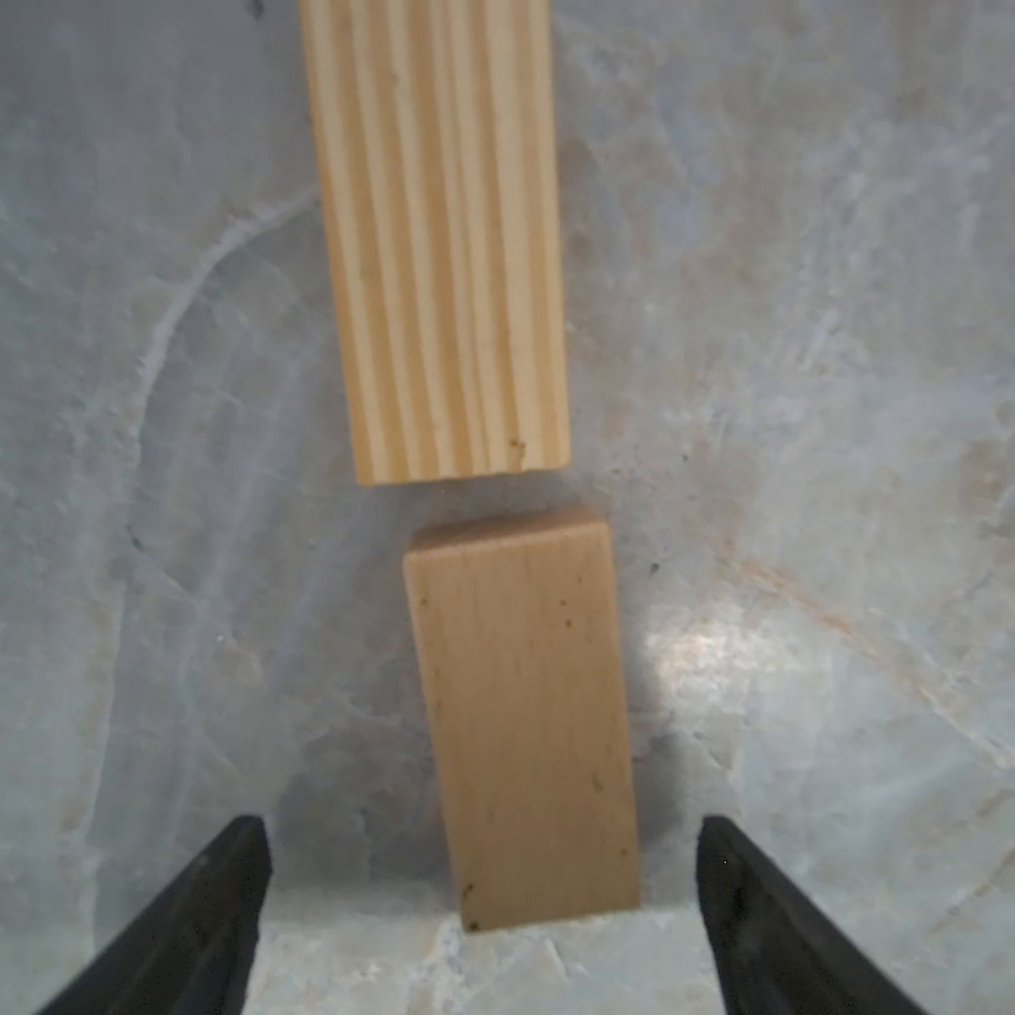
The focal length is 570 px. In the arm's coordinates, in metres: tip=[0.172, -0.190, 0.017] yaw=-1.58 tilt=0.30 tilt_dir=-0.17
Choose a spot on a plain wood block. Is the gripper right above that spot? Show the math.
Plain wood block: at (523, 712)
Where the gripper would land: (485, 837)
Offset right in the image ≈ 0.005 m
Offset up in the image ≈ 0.027 m
Image right, in the arm's axes = (cos(yaw), sin(yaw)) = (cos(-1.58), sin(-1.58)) = (-0.009, -1.000)
Image up, in the arm's axes = (-sin(yaw), cos(yaw)) = (1.000, -0.009)
Move = offset right * image right + offset up * image up = 0.005 * (-0.009, -1.000) + 0.027 * (1.000, -0.009) = (0.027, -0.005) m
New position = tip + move = (0.172, -0.190) + (0.027, -0.005) = (0.199, -0.195) m
Length of the move = sqrt(0.027^2 + (-0.005)^2) = 0.027 m
Lined up (within 0.02 m)? 0.027 >= 0.02, so no
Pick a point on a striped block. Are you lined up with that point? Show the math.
Striped block: at (443, 238)
Where the gripper would land: (485, 837)
Offset right in the image ≈ -0.006 m
Offset up in the image ≈ 0.085 m
Image right, in the arm's axes = (cos(yaw), sin(yaw)) = (cos(-1.58), sin(-1.58)) = (-0.009, -1.000)
Image up, in the arm's axes = (-sin(yaw), cos(yaw)) = (1.000, -0.009)
Move = offset right * image right + offset up * image up = -0.006 * (-0.009, -1.000) + 0.085 * (1.000, -0.009) = (0.085, 0.005) m
New position = tip + move = (0.172, -0.190) + (0.085, 0.005) = (0.257, -0.185) m
Length of the move = sqrt(0.085^2 + 0.005^2) = 0.085 m
Lined up (within 0.02 m)? 0.085 >= 0.02, so no
